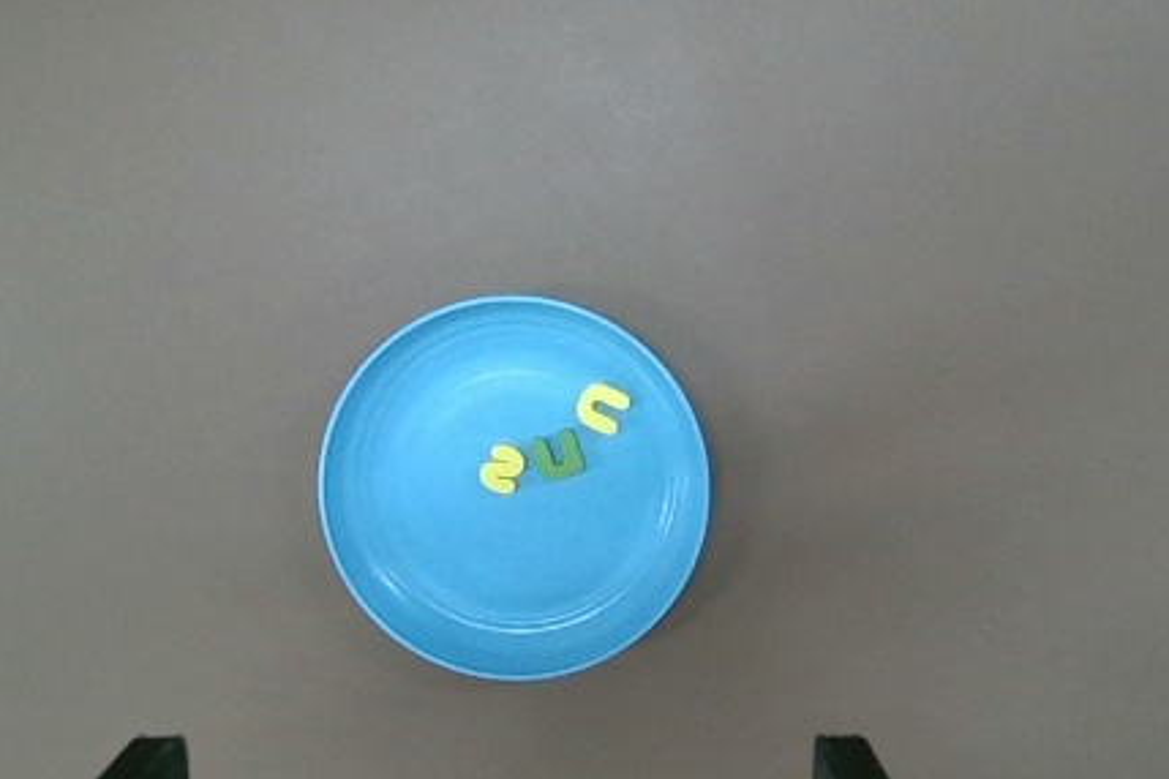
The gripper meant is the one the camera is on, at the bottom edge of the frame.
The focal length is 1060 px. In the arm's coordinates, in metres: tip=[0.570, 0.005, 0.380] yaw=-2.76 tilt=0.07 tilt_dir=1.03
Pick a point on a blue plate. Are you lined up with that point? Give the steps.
Blue plate: at (513, 483)
Spot straight below the gripper: (592, 384)
Error right in the image: about -0.042 m
Error up in the image: about -0.051 m
Image right, in the arm's axes = (cos(yaw), sin(yaw)) = (cos(-2.76), sin(-2.76)) = (-0.928, -0.372)
Image up, in the arm's axes = (-sin(yaw), cos(yaw)) = (0.372, -0.928)
Move = error right * image right + error up * image up = -0.042 * (-0.928, -0.372) + (-0.051) * (0.372, -0.928) = (0.020, 0.063) m
Target = tip + move = (0.570, 0.005) + (0.020, 0.063) = (0.590, 0.068) m
Distance to move = sqrt(0.020^2 + 0.063^2) = 0.066 m
Lined up (within 0.02 m)? 0.066 >= 0.02, so no
